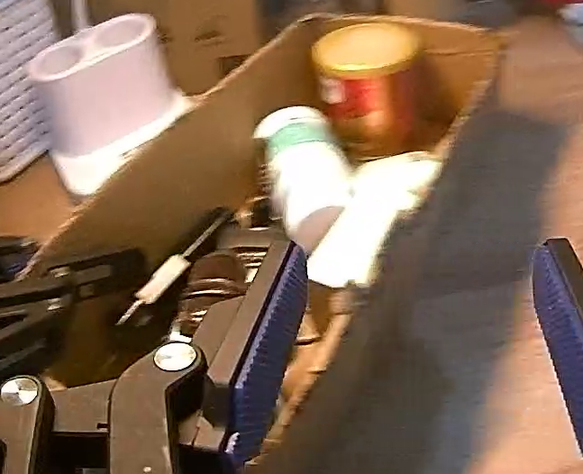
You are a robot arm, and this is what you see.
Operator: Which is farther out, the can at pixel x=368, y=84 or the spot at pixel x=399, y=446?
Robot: can at pixel x=368, y=84
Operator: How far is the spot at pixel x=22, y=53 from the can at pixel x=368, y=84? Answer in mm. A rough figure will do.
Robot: 238
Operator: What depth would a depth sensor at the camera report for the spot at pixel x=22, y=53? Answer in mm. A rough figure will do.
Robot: 336
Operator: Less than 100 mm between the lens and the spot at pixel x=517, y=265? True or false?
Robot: False
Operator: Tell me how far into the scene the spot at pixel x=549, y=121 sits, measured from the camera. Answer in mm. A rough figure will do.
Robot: 322
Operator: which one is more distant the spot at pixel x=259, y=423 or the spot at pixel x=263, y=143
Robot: spot at pixel x=263, y=143
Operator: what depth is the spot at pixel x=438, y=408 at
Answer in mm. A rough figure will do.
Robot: 215
